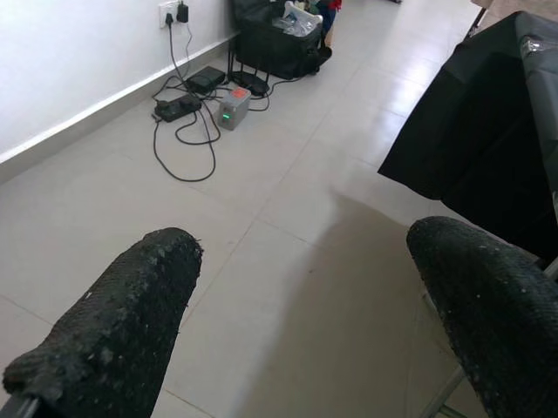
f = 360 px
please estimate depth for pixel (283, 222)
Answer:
approx. 42.4 inches
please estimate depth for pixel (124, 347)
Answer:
approx. 2.4 inches
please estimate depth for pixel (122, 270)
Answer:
approx. 2.8 inches
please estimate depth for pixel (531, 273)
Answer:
approx. 2.6 inches
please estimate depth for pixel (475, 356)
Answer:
approx. 2.8 inches
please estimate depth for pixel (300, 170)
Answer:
approx. 49.7 inches
